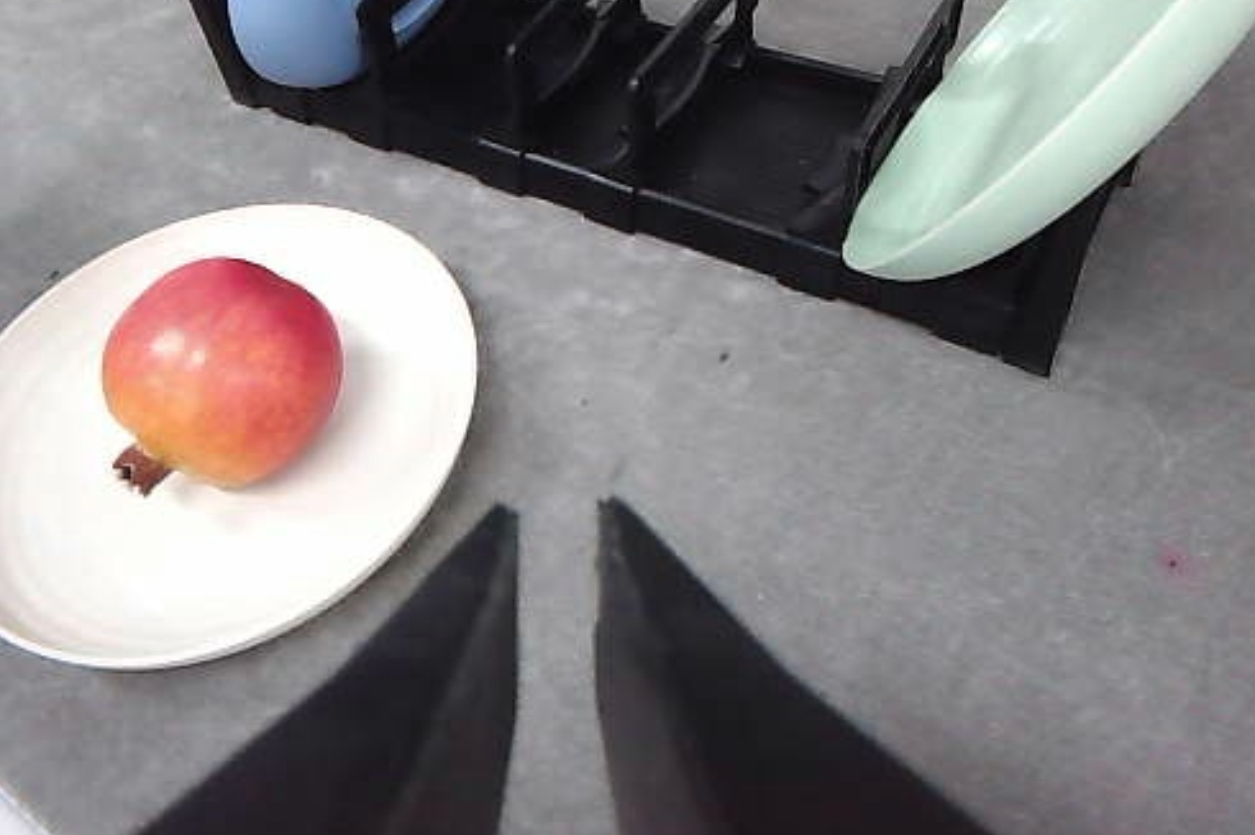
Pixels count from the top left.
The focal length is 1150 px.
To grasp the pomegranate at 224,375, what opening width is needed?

~8.0 centimeters

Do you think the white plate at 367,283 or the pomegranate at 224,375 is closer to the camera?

the pomegranate

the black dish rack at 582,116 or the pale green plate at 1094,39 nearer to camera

the pale green plate

